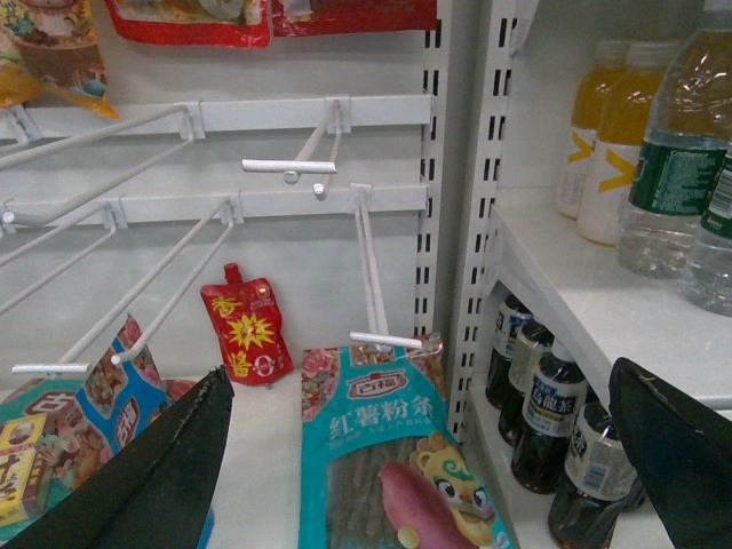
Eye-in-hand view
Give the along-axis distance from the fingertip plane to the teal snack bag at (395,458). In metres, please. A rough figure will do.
0.24 m along the approach axis.

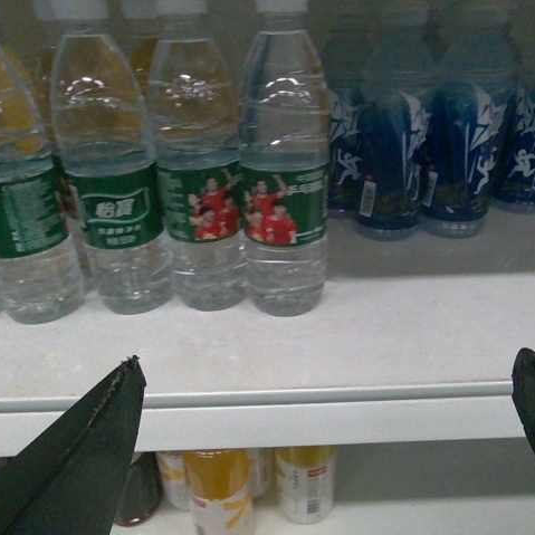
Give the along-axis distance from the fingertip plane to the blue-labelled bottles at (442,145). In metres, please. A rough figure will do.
0.37 m along the approach axis.

